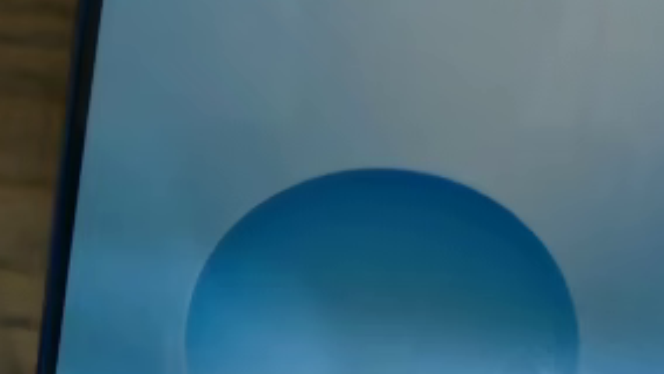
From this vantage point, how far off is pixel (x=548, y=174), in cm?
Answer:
That's 8.1 cm.
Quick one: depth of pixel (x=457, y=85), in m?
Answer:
0.079 m from the camera.
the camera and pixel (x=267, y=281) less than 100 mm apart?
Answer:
yep
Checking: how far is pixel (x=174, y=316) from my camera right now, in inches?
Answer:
The camera is 3.5 in from pixel (x=174, y=316).
